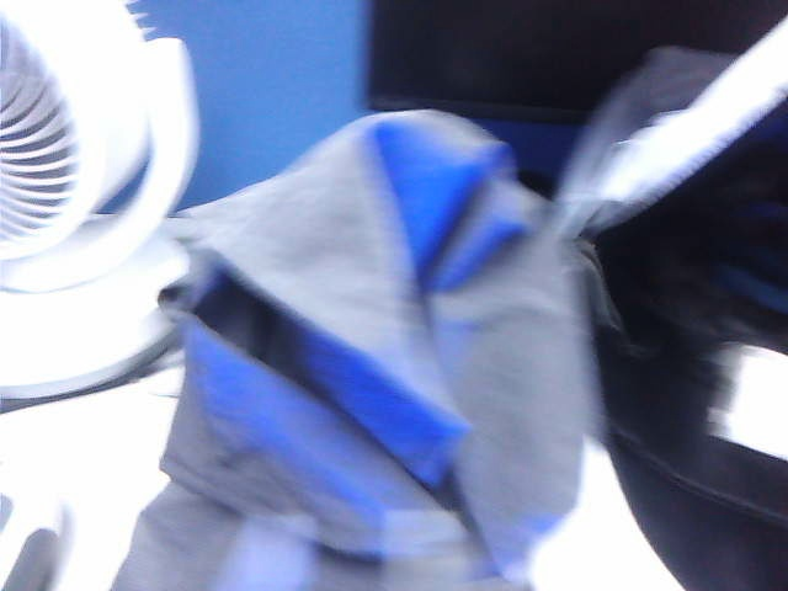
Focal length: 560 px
Q1. How far left/right, up/down and in/out from the fingertips is the white fan seen at x=96, y=99?
(a) 18 centimeters to the right, then 2 centimeters up, then 28 centimeters forward
(b) 18 centimeters to the left, then 2 centimeters up, then 28 centimeters forward
(c) 18 centimeters to the right, then 2 centimeters down, then 28 centimeters forward
(d) 18 centimeters to the left, then 2 centimeters down, then 28 centimeters forward
A1. (b)

